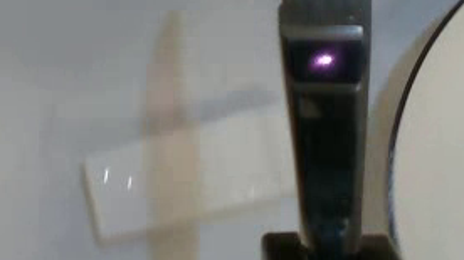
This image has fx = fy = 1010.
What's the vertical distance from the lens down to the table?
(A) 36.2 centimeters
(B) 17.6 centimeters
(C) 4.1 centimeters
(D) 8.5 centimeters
A

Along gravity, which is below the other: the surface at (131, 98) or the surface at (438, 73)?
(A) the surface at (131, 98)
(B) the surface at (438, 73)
A

